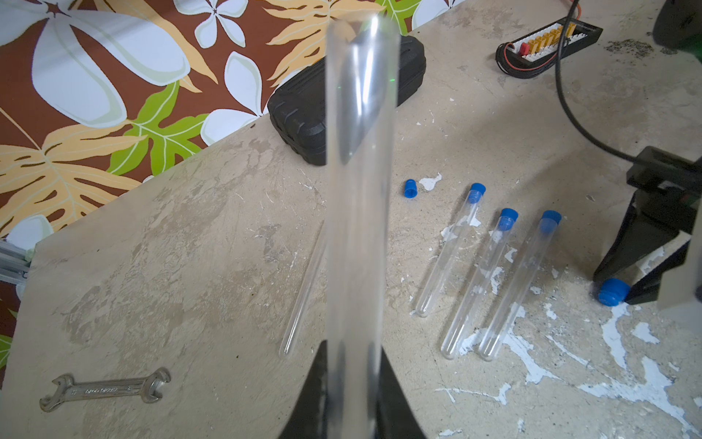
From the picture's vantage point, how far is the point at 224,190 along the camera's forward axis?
0.39 m

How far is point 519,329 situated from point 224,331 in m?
0.30

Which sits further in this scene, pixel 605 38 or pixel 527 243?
pixel 605 38

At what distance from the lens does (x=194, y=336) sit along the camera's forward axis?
0.28 m

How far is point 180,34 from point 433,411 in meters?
0.54

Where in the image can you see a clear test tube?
[357,197]

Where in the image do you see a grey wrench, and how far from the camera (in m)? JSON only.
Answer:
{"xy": [106, 389], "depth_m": 0.263}

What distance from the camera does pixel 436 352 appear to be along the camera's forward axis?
225mm

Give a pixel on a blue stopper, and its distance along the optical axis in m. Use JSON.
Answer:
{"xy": [508, 215], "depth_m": 0.265}

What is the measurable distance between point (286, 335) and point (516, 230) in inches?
10.58

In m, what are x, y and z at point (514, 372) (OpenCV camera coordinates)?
(0.139, 0.123, 0.207)

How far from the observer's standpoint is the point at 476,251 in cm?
26.5

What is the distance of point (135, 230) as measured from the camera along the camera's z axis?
1.259 feet

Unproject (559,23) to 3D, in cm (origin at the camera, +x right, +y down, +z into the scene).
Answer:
(35.8, -30.8, 41.8)

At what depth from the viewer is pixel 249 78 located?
1.470 ft

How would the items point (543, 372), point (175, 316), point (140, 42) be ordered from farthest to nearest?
point (140, 42), point (175, 316), point (543, 372)

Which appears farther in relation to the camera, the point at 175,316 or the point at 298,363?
the point at 175,316

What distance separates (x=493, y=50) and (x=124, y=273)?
0.68 m

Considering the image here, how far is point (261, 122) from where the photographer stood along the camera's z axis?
18.48 inches

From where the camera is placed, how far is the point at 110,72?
349 millimetres
